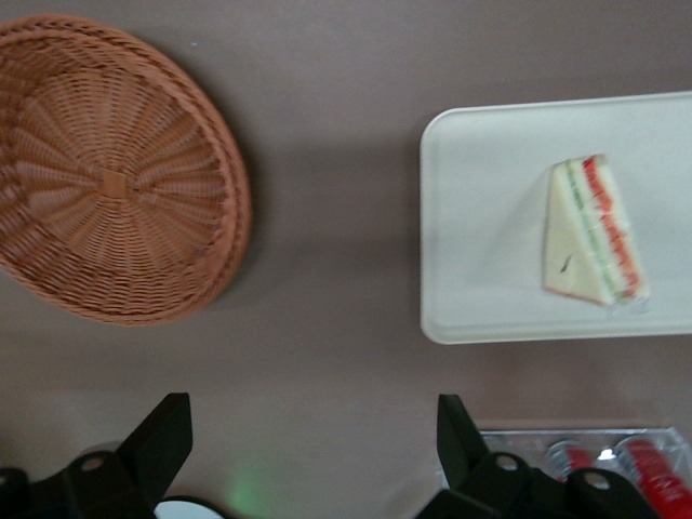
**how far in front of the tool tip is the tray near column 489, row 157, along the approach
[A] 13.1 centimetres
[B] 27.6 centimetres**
B

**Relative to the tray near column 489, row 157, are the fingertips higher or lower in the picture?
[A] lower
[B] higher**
A

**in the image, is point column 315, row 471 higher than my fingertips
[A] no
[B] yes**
A

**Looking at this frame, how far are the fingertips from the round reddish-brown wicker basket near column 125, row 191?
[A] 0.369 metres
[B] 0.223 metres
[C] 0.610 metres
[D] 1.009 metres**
A

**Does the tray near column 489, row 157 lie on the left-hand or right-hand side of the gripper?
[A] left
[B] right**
B

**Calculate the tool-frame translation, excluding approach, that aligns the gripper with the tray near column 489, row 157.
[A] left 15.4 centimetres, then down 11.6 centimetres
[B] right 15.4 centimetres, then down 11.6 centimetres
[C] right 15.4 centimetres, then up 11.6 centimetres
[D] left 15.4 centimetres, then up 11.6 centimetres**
C

